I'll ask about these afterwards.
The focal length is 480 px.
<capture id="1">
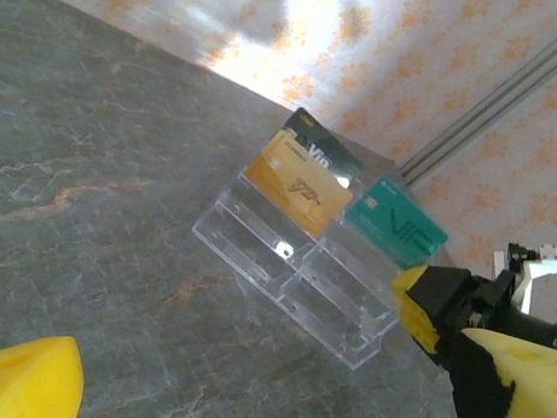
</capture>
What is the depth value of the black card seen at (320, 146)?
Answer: 43.7 centimeters, roughly.
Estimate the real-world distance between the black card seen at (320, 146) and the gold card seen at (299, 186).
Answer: I'd say 4.2 centimeters.
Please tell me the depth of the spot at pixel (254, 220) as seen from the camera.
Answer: Around 48.0 centimeters.
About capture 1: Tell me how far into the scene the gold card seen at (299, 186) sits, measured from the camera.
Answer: The depth is 43.7 centimeters.
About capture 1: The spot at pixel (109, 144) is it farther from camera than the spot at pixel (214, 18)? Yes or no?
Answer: no
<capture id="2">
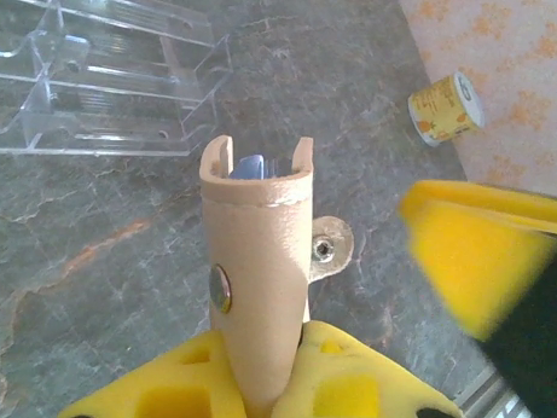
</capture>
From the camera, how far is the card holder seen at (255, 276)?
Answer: Close to 6.7 centimeters.
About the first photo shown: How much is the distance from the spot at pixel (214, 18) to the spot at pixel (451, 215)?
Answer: Straight line: 55.7 centimeters.
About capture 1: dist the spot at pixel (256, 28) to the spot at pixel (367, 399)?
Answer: I get 45.2 centimeters.
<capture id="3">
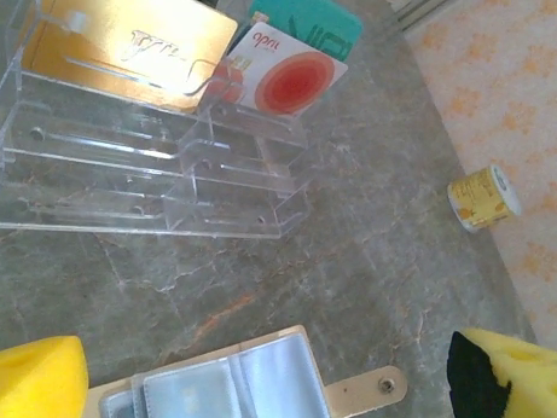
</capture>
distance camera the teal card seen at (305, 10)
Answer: Roughly 26.8 centimeters from the viewpoint.
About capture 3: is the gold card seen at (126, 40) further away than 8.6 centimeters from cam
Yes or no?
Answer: yes
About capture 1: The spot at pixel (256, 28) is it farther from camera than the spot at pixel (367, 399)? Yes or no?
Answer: yes
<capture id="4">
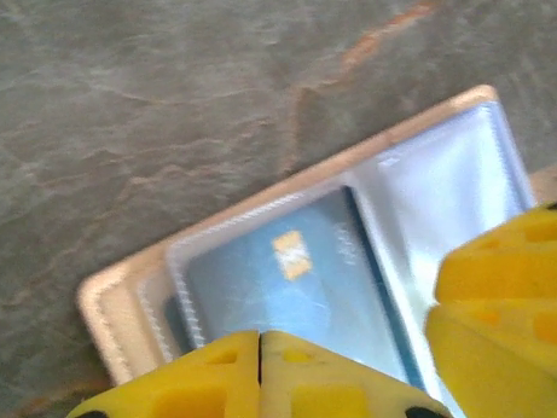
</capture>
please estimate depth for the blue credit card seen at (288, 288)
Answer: Approximately 12.0 centimeters.
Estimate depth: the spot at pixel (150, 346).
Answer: Looks like 10.6 centimeters.
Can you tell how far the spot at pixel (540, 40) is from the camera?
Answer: I'd say 20.9 centimeters.
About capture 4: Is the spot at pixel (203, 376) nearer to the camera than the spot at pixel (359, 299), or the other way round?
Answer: That's the spot at pixel (203, 376).
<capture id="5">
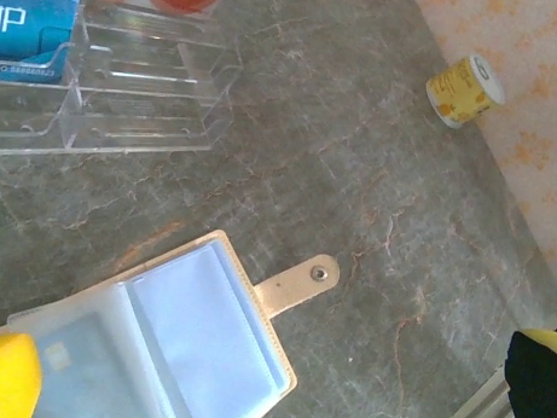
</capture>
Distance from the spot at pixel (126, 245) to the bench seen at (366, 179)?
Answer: Straight line: 24.3 centimeters.
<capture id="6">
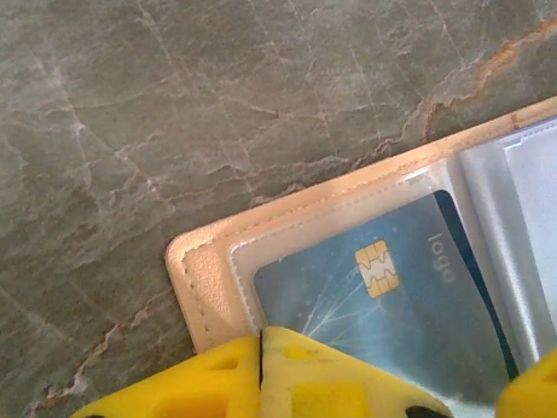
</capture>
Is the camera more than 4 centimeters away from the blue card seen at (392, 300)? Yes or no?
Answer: yes
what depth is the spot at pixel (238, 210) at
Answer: 10.1 centimeters from the camera.
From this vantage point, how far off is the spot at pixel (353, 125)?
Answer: The spot at pixel (353, 125) sits about 11.4 centimeters away.
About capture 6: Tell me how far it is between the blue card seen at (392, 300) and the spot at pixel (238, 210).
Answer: Straight line: 4.0 centimeters.
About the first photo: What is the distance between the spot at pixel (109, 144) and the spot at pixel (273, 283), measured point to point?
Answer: Somewhere around 19.2 centimeters.
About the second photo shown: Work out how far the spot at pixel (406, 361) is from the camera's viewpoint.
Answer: Roughly 40.1 centimeters.
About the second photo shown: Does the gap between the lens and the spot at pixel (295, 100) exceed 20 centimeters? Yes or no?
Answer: yes
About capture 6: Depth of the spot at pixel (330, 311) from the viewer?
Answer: It's about 10.3 centimeters away.
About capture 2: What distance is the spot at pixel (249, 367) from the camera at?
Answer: I'd estimate 7.0 centimeters.
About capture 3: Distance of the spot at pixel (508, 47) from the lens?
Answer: I'd say 76.5 centimeters.
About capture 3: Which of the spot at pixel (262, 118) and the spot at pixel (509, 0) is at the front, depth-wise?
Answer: The spot at pixel (262, 118) is the nearer one.
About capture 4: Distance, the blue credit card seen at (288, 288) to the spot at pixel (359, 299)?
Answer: About 2.3 centimeters.
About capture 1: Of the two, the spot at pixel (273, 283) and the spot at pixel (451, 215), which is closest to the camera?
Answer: It looks like the spot at pixel (273, 283) is nearer.
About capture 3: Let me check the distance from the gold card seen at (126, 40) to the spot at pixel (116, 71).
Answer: They're about 1.5 centimeters apart.
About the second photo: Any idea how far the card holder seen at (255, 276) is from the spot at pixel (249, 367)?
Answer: It comes to 1.4 centimeters.
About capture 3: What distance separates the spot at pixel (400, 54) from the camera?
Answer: Roughly 75.9 centimeters.
